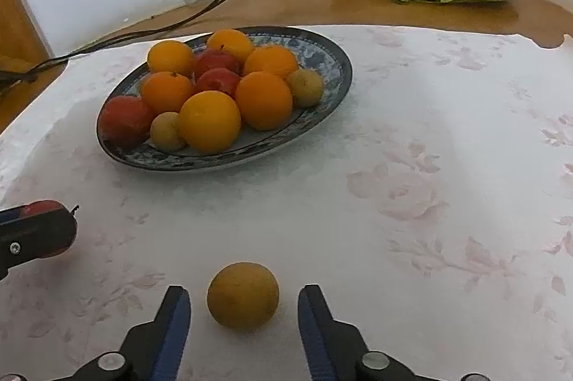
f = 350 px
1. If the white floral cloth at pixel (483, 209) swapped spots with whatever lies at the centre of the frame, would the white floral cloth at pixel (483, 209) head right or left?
Left
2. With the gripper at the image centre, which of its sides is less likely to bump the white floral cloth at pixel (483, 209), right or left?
Left
